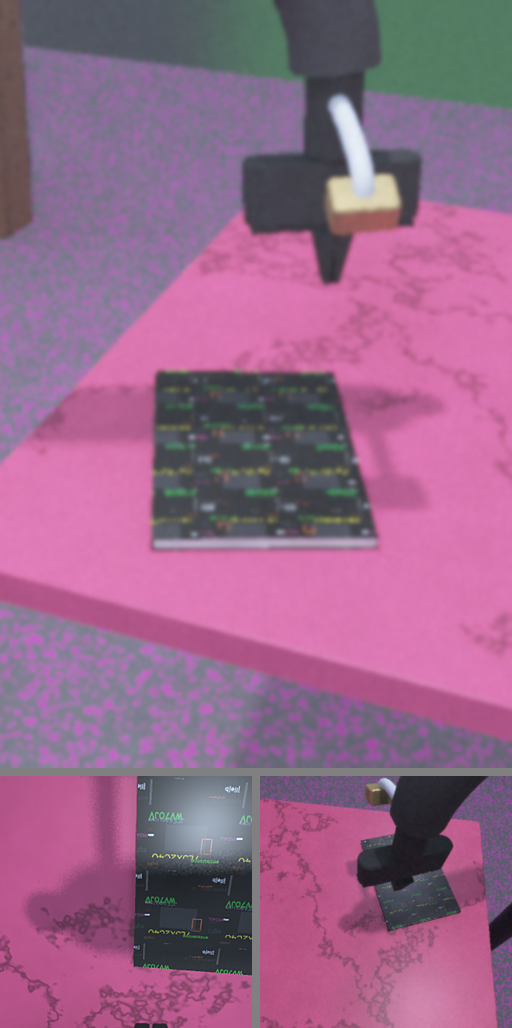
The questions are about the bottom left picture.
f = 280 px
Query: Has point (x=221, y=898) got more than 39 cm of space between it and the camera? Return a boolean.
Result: False
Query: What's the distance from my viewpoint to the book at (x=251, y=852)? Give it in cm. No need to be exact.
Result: Around 18 cm
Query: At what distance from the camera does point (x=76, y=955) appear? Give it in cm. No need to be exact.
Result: Around 24 cm
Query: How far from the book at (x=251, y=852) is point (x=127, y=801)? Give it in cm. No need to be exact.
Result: Around 9 cm
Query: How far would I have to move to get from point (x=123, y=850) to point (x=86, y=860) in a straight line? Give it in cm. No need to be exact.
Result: Around 3 cm
